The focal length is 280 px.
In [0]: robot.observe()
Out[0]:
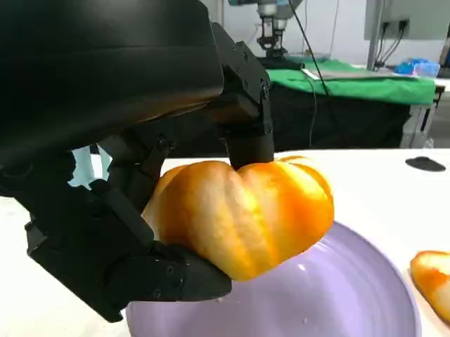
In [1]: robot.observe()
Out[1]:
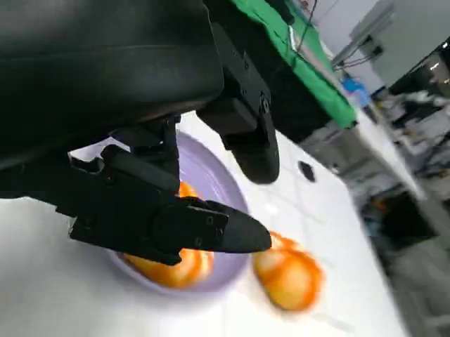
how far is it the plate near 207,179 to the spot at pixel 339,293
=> 27.9 cm
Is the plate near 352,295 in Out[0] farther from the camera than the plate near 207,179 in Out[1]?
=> no
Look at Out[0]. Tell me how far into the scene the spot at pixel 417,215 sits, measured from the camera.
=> 32.0 cm
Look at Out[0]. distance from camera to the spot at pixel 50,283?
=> 22.5 cm
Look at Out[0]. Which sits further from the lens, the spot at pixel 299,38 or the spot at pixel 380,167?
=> the spot at pixel 299,38
